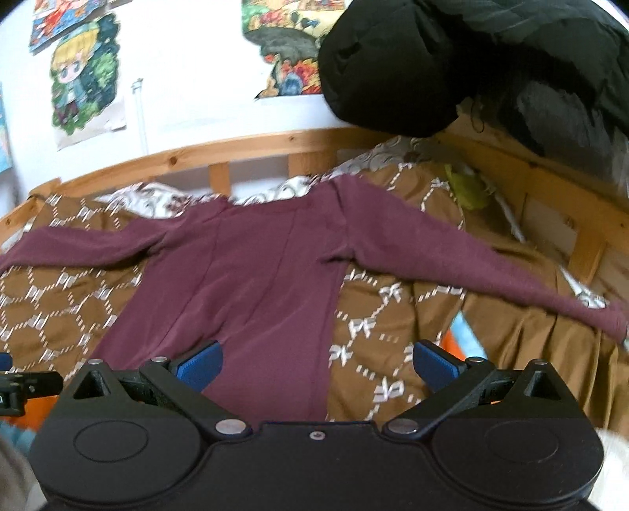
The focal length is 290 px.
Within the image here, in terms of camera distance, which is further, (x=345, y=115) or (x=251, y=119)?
(x=251, y=119)

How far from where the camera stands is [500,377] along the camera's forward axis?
0.254 feet

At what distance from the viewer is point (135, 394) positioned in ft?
0.247

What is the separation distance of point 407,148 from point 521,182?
24.0 cm

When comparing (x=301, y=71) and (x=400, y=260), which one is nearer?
(x=400, y=260)

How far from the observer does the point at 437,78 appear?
0.337m

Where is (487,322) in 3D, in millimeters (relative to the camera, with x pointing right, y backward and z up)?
(183, -276, -56)

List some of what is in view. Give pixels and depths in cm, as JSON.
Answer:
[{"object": "black jacket", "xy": [452, 67], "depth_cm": 31.7}]

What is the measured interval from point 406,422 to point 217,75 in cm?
77.1

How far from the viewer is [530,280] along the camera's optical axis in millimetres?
307

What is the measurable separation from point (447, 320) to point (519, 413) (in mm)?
249

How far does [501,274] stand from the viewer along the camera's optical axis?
314 millimetres

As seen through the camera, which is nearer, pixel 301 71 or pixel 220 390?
pixel 220 390

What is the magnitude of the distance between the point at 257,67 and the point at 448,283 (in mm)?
644

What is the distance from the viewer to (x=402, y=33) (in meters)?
0.302

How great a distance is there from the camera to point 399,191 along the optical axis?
469mm

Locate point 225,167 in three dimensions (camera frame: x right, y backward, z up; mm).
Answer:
(-219, -638, 243)

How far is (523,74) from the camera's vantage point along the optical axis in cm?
26.1
